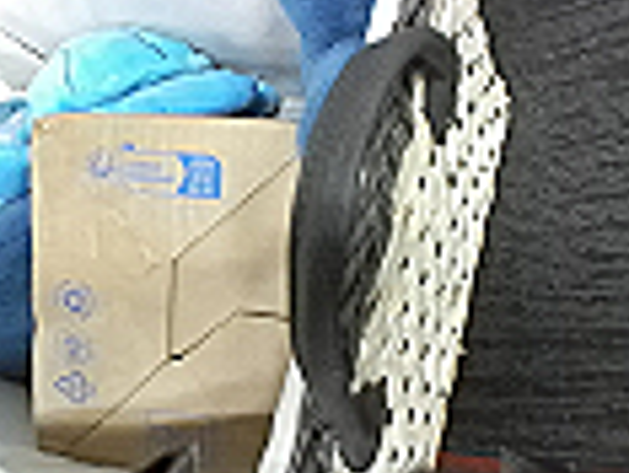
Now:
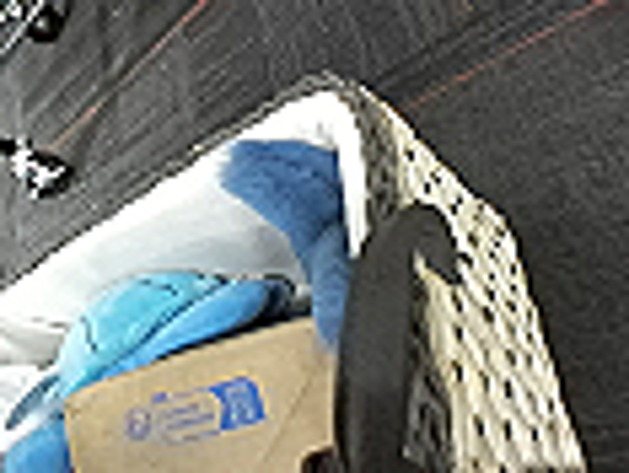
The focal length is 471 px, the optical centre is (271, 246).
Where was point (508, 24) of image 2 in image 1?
out of view
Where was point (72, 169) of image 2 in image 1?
out of view
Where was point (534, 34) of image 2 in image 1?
out of view
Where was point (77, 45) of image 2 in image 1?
out of view
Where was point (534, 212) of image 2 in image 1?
hidden
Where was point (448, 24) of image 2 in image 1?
out of view
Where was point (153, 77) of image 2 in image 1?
out of view
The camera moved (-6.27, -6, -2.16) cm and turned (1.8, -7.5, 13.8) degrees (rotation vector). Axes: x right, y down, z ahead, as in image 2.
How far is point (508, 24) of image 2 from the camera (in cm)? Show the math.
Match in image 1: out of view, so can't triangulate
Depth: about 36.2 cm
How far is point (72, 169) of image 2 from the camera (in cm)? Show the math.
Match in image 1: out of view, so can't triangulate
Depth: about 81.0 cm
